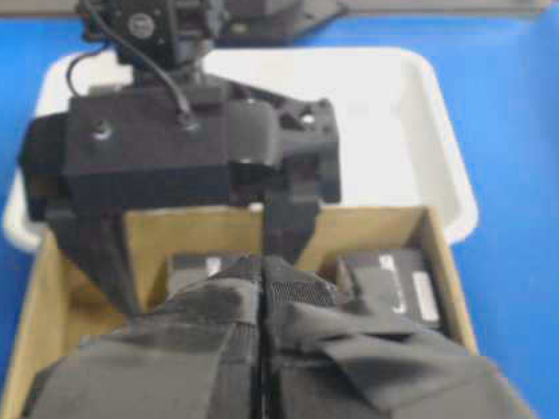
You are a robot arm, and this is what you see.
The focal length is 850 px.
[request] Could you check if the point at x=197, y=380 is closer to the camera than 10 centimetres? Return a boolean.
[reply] true
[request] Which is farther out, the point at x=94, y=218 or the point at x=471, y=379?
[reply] the point at x=94, y=218
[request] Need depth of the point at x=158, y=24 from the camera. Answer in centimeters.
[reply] 34.2 centimetres
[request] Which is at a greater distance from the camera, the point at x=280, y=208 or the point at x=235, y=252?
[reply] the point at x=235, y=252
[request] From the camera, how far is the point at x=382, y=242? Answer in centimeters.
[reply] 47.7 centimetres
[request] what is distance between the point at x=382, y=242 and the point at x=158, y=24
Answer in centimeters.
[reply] 19.5 centimetres
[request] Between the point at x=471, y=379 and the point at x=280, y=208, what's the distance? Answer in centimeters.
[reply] 29.9 centimetres
